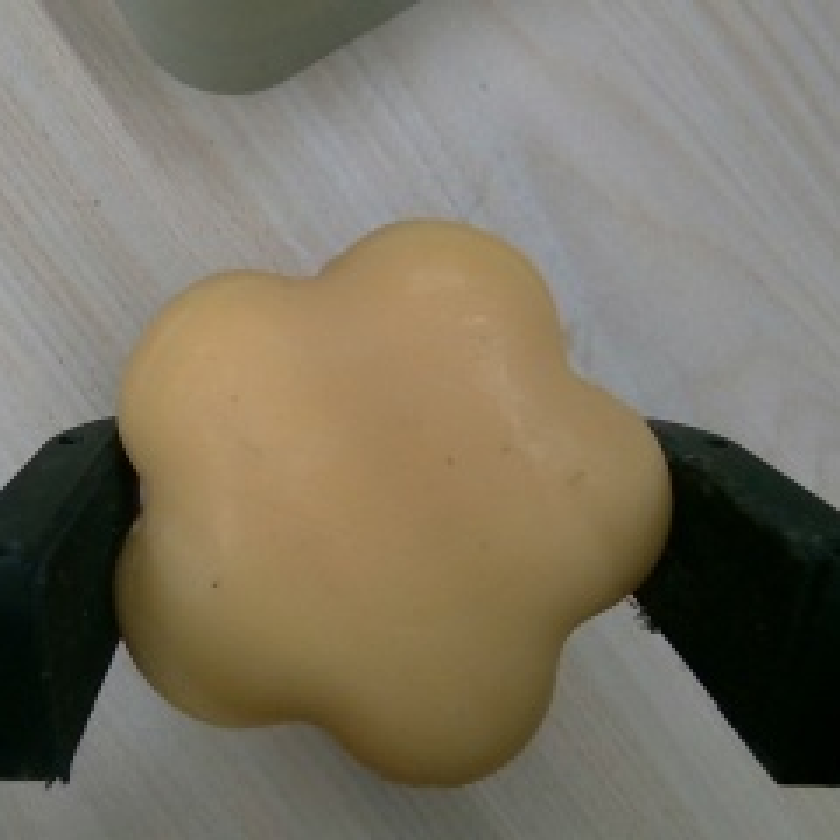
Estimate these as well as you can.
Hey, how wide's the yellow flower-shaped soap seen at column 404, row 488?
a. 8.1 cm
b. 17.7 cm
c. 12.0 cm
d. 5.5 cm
d
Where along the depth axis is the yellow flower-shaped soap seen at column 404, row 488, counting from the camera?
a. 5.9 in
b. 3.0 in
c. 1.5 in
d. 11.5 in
b
